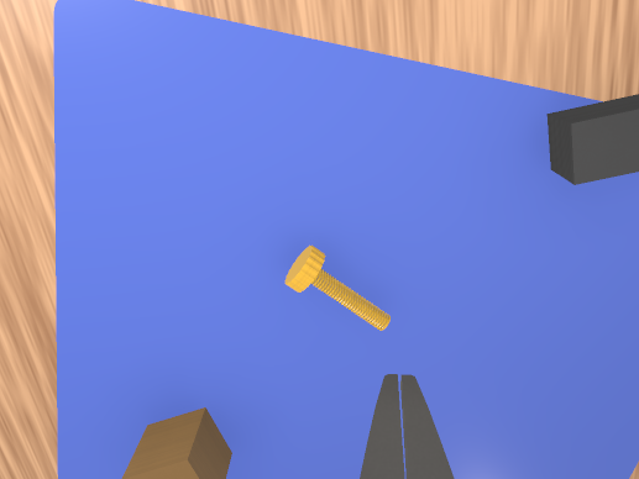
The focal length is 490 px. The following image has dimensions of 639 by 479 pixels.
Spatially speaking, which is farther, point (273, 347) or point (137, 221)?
point (273, 347)

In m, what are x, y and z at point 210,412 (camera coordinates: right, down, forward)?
(-0.053, 0.085, 0.248)

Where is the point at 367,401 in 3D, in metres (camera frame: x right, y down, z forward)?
(0.024, 0.079, 0.243)

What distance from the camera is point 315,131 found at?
191mm

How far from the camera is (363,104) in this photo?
18.6cm

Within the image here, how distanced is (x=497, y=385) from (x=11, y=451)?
0.800 feet

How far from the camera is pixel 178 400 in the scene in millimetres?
246

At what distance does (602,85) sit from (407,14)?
0.264 feet

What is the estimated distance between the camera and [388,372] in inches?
9.28

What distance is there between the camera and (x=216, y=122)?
0.626ft

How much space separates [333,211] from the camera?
20.4cm

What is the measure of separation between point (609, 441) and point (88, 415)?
0.862ft

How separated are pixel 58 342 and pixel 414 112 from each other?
188 millimetres

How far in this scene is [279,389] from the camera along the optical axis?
0.241 meters

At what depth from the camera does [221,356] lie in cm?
23.5
